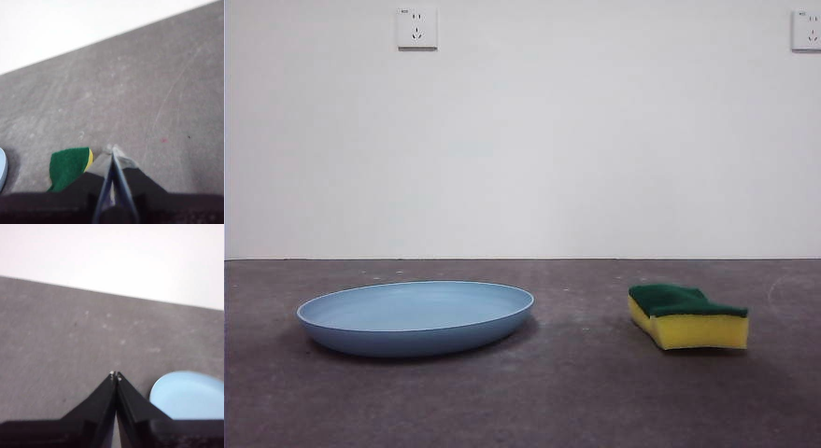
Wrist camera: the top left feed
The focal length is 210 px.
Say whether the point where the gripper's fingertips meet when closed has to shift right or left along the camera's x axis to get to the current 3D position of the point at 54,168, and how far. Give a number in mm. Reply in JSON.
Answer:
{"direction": "left", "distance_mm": 88}

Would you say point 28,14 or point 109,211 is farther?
point 28,14

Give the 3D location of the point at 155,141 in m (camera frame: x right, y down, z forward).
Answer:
(0.069, 0.046, 0.333)

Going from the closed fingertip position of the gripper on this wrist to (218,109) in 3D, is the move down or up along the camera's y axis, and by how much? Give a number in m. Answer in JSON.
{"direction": "up", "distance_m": 0.030}

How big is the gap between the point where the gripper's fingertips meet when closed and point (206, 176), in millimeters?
184

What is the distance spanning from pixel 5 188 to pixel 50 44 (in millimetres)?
564

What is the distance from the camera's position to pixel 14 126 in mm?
519

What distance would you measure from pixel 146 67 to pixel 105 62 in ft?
0.485

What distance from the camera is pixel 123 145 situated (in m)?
0.350

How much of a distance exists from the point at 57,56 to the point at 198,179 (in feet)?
2.277

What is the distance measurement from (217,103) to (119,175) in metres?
0.302

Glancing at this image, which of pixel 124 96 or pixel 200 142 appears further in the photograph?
pixel 124 96

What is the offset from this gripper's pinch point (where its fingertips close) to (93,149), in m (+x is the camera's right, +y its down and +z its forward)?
(-0.033, 0.040, 0.235)

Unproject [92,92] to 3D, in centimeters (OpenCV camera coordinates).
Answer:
(-4.7, -4.8, 51.2)

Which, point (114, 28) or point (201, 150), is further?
point (114, 28)

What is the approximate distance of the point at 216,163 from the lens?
0.895ft

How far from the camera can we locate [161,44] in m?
0.569

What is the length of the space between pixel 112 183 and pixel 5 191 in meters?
0.321

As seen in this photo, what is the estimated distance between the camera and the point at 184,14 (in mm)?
669

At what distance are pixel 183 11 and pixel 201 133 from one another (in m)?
0.533

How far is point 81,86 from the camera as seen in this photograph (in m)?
0.554

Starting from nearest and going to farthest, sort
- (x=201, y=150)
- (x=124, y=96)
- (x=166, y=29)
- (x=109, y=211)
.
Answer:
1. (x=109, y=211)
2. (x=201, y=150)
3. (x=124, y=96)
4. (x=166, y=29)

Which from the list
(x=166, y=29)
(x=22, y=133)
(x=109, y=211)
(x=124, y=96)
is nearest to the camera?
(x=109, y=211)

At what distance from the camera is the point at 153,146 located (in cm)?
32.6

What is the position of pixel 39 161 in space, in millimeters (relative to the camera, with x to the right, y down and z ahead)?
(-135, 92, 395)

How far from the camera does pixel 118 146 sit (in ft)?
1.154

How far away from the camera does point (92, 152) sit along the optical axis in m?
0.337
